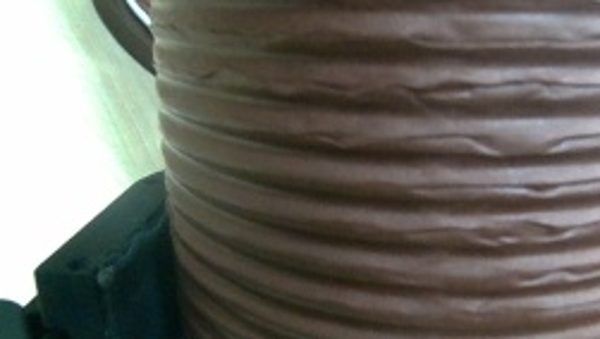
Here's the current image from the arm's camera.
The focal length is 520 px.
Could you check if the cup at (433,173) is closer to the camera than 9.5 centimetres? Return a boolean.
True

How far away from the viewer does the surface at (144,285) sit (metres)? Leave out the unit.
0.072

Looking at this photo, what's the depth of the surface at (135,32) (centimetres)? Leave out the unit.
27.1

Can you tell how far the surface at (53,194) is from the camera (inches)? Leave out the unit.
7.2

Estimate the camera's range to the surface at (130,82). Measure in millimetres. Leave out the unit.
256

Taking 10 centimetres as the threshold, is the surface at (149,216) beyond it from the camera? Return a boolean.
False

